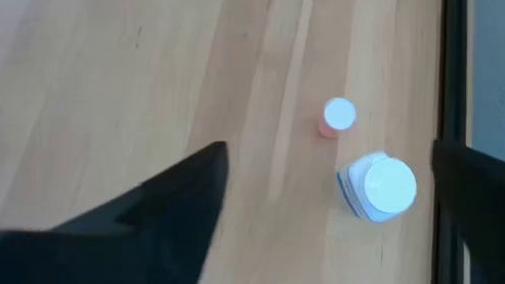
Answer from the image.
Operator: To drag a selection box from the center of the white medicine bottle near (377, 188) to the center of the white cap near (337, 116) in top-origin pixel coordinates, would the y displacement be positive or negative?
Robot: negative
Operator: If a loop walks image rows from top to bottom, which of the white medicine bottle near (377, 188) or the white cap near (337, 116) does it hit last?
Robot: the white medicine bottle
